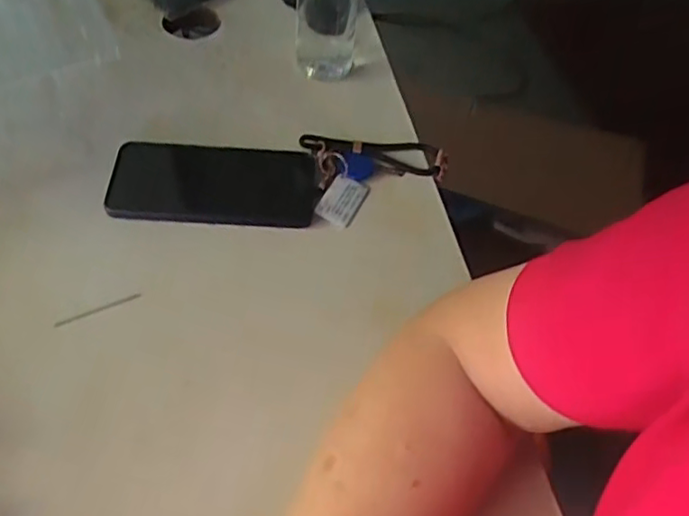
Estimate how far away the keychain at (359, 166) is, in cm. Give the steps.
Opposite edges: (300, 144), (447, 155)
Real span ≈ 12.8 cm
Span in pixels = √((447 - 300)² + (155 - 144)²) = 147 px
Focal length ≈ 640 px
Distance = focal length × real span / span in pixels = 640 × 12.8 / 147 = 55.7 cm
